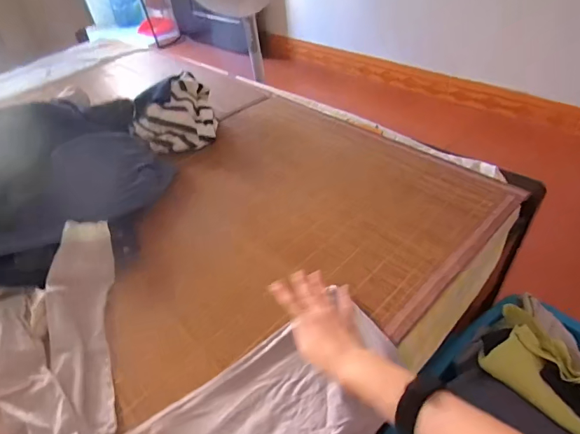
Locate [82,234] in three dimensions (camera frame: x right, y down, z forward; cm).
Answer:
(-36.2, 3.1, 68.8)

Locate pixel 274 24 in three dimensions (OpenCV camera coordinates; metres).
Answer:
(-0.089, -1.143, 2.340)

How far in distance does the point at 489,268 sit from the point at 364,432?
1.272ft

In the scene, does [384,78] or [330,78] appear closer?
[384,78]

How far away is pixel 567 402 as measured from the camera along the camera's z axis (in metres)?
0.570

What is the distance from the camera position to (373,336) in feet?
1.835

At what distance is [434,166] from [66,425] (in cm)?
77.1

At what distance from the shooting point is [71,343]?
591mm

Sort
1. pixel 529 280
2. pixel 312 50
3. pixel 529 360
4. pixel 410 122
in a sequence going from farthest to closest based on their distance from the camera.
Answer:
pixel 312 50 > pixel 410 122 > pixel 529 280 > pixel 529 360

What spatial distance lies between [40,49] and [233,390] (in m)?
2.523

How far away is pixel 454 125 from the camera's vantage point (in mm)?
1759

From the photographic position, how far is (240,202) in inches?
31.25

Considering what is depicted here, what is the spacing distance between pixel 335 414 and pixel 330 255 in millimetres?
272

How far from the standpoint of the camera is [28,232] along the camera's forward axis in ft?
2.247

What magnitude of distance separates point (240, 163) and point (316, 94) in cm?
160.5

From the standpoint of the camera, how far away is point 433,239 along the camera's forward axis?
69.3 cm

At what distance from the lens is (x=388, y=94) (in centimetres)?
204.7

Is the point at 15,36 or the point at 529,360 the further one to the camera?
the point at 15,36

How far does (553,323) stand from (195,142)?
81.0cm

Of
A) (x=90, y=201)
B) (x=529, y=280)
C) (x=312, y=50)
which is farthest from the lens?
(x=312, y=50)

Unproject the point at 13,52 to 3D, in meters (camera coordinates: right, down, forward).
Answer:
(-1.539, -0.919, 2.201)

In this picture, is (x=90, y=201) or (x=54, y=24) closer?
(x=90, y=201)

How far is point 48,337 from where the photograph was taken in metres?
0.590
